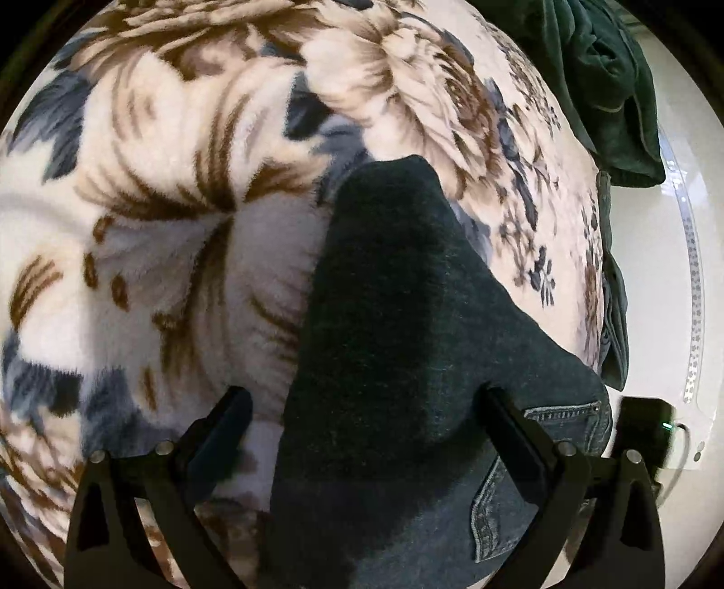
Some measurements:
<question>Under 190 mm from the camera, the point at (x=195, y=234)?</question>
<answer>yes</answer>
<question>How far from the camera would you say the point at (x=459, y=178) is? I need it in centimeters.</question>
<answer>15.2 cm</answer>
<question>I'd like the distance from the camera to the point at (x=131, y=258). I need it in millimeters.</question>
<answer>66 mm</answer>
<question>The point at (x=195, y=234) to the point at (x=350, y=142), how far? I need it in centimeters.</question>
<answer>7.8 cm</answer>
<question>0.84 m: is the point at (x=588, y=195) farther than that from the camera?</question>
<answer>no</answer>
